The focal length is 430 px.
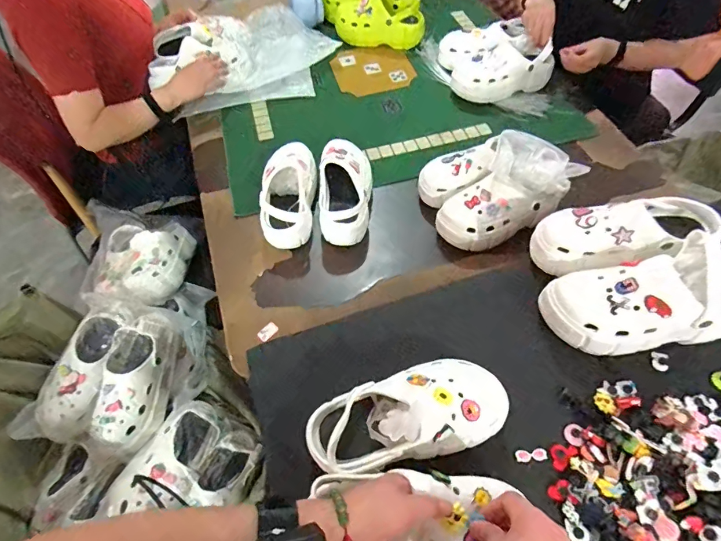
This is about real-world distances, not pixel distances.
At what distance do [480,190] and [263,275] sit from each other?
44.6 centimetres

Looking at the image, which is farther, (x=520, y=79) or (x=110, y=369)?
(x=520, y=79)

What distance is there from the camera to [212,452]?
79.4 centimetres

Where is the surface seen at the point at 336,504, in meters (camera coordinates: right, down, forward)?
(-0.023, 0.213, 0.387)

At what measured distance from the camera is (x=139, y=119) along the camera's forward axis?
3.280 ft

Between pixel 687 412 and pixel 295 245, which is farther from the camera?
pixel 295 245

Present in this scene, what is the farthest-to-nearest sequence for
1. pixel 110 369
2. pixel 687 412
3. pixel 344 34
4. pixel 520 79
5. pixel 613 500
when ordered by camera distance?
1. pixel 344 34
2. pixel 520 79
3. pixel 110 369
4. pixel 687 412
5. pixel 613 500

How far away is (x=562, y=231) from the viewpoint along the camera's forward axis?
652 millimetres

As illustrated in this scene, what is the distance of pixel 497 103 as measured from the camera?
1.10m

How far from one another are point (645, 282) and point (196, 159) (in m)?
0.94

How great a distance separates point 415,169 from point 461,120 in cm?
22.3

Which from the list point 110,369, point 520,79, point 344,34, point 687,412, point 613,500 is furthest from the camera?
point 344,34

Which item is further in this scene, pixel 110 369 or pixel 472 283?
pixel 110 369

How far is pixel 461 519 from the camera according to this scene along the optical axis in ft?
1.44

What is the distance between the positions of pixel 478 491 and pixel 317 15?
1329mm

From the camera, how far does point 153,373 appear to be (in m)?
0.79

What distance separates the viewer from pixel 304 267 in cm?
84.1

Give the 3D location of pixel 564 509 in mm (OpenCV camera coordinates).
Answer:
(239, 281, 512)

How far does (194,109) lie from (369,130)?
447mm

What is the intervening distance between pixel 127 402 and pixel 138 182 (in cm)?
61.6

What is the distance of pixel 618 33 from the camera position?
1.08 metres

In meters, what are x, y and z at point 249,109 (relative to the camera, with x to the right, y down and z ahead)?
(-0.287, -0.416, 1.085)

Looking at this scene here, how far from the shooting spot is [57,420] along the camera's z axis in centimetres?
75.8
